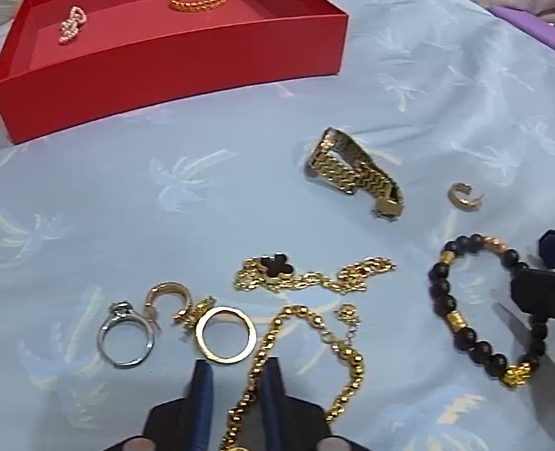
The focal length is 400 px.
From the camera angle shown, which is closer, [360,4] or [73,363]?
[73,363]

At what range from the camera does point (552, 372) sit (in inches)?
4.94

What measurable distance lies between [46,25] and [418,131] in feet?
1.290

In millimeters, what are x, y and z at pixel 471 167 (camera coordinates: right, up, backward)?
(114, 36, -215)

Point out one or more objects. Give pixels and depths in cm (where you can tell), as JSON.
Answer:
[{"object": "red tray", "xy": [166, 92], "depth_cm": 24.4}, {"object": "gold ring", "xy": [226, 335]}, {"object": "gold bead chain", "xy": [259, 358]}, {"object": "silver ring", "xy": [125, 342]}]

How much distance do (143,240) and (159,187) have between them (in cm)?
3.5

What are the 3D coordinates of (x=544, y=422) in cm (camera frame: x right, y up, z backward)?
(10.1, -6.8, -11.1)

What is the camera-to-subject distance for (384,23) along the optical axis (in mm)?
373

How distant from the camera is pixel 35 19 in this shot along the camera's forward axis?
0.338m

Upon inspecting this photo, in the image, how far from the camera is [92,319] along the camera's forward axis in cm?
13.4

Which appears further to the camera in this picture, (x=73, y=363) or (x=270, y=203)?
(x=270, y=203)

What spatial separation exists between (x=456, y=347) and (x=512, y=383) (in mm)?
27

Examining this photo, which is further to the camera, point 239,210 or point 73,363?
point 239,210

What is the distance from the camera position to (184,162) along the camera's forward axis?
0.666 ft

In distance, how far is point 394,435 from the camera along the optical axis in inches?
4.34

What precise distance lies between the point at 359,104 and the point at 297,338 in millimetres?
178

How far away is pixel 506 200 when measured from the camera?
19.6 centimetres

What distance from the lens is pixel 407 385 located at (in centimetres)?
12.3
